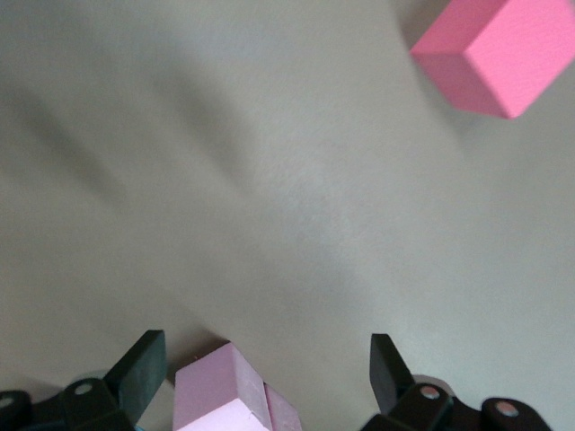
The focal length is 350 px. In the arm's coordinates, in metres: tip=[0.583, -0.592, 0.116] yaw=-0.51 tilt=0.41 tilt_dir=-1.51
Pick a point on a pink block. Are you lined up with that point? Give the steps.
Pink block: pixel (220, 392)
Where the gripper would land: (240, 234)
Error right in the picture: about -0.030 m
Error up in the picture: about -0.108 m
Picture right, in the arm's axes = (cos(yaw), sin(yaw)) = (cos(-0.51), sin(-0.51)) = (0.873, -0.488)
Picture up, in the arm's axes = (-sin(yaw), cos(yaw)) = (0.488, 0.873)
Move = error right * picture right + error up * picture up = -0.030 * (0.873, -0.488) + (-0.108) * (0.488, 0.873) = (-0.079, -0.080) m
Goal = tip + move = (0.583, -0.592) + (-0.079, -0.080) = (0.504, -0.672) m
Distance to move = sqrt((-0.079)^2 + (-0.080)^2) = 0.112 m
Lined up (within 0.02 m)? 0.112 >= 0.02, so no
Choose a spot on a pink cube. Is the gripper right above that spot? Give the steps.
Pink cube: pixel (284, 415)
Where the gripper would land: (240, 234)
Error right in the picture: about 0.025 m
Error up in the picture: about -0.190 m
Picture right, in the arm's axes = (cos(yaw), sin(yaw)) = (cos(-0.51), sin(-0.51)) = (0.873, -0.488)
Picture up, in the arm's axes = (-sin(yaw), cos(yaw)) = (0.488, 0.873)
Move = error right * picture right + error up * picture up = 0.025 * (0.873, -0.488) + (-0.190) * (0.488, 0.873) = (-0.071, -0.178) m
Goal = tip + move = (0.583, -0.592) + (-0.071, -0.178) = (0.512, -0.770) m
Distance to move = sqrt((-0.071)^2 + (-0.178)^2) = 0.192 m
Lined up (within 0.02 m)? 0.192 >= 0.02, so no
